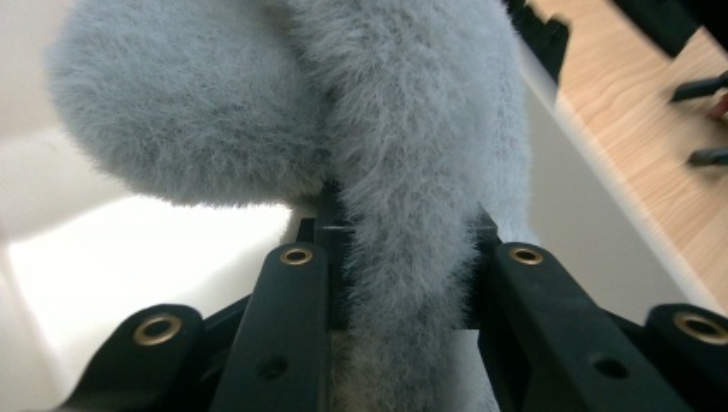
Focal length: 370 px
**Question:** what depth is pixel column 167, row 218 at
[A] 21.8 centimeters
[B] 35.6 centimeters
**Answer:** A

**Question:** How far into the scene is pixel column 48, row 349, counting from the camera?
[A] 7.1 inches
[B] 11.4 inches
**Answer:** A

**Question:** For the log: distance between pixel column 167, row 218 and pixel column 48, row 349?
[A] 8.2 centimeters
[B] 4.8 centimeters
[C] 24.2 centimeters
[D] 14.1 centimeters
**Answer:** A

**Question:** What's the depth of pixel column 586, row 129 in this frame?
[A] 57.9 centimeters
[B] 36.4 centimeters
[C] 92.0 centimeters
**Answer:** B

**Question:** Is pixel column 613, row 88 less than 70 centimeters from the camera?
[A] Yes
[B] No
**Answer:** A

